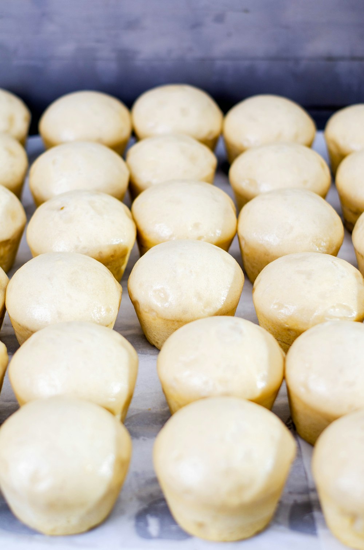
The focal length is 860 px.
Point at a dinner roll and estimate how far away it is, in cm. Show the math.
Pixel: (222, 467)
Opposite edges: (212, 539), (233, 397)
Size in the image = sqrt((233 - 212)^2 + (539 - 397)^2) = 144 px
True size: about 7.0 cm
Depth = focal length * true size / size in the image = 860 * 7.0 / 144 = 41.8 cm
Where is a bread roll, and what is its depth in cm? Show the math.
Pixel: (220, 362)
Opposite edges: (157, 364), (282, 361)
Size in the image = sqrt((282 - 157)^2 + (364 - 361)^2) = 125 px
True size: about 6.8 cm
Depth = focal length * true size / size in the image = 860 * 6.8 / 125 = 46.8 cm
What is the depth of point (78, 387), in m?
0.461
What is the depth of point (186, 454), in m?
0.416
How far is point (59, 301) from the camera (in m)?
0.522
